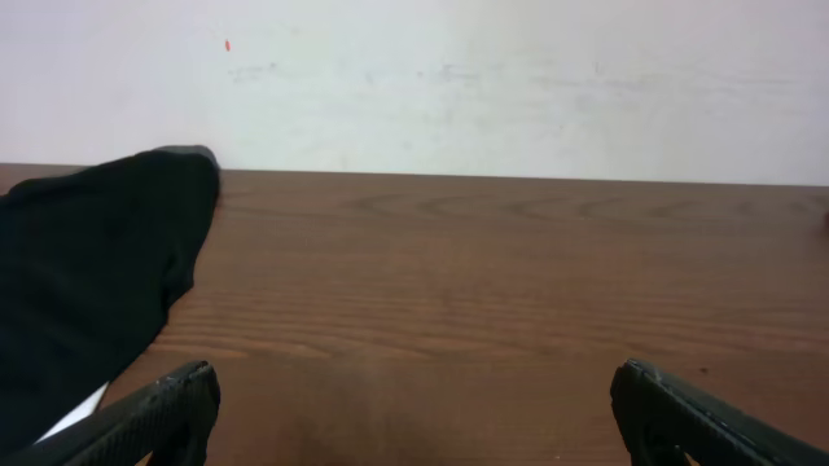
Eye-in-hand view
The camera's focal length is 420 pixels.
Still short of the black garment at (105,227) after the jaws advance 20 inches straight ahead? no
Horizontal alignment with the black garment requires moving which way, left or right? left
